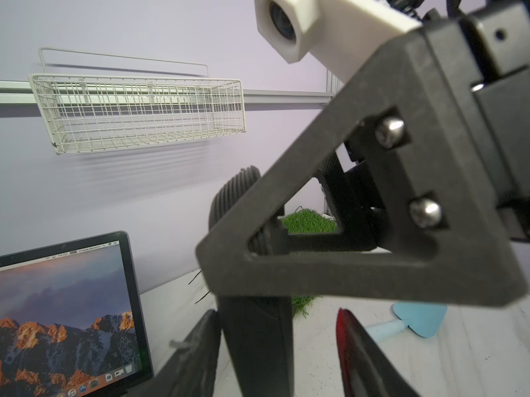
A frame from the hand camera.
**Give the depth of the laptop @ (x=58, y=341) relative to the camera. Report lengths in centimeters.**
28.3

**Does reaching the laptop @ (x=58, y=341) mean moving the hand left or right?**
left

